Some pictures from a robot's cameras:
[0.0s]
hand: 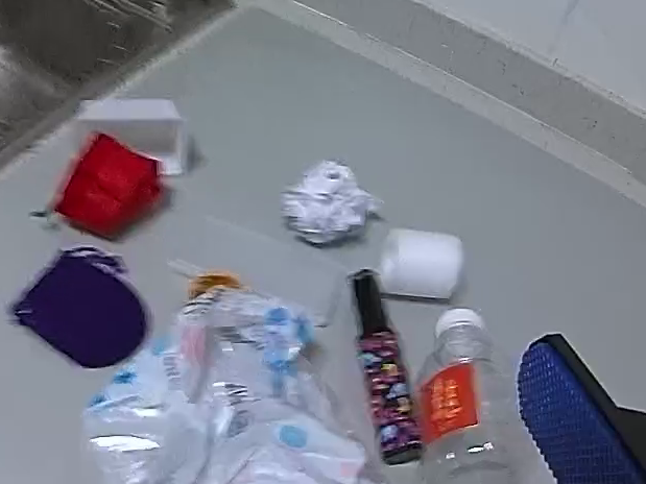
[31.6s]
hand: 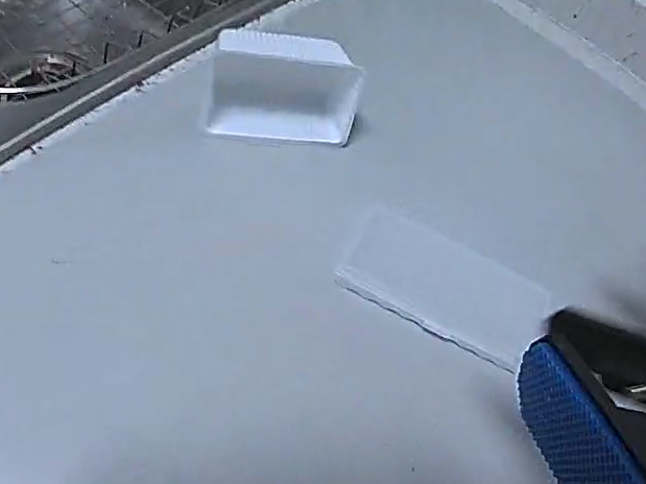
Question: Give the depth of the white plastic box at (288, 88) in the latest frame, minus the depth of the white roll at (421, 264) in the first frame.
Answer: -6.3 cm.

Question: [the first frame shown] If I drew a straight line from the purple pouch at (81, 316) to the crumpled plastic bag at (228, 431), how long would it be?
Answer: 12.2 cm.

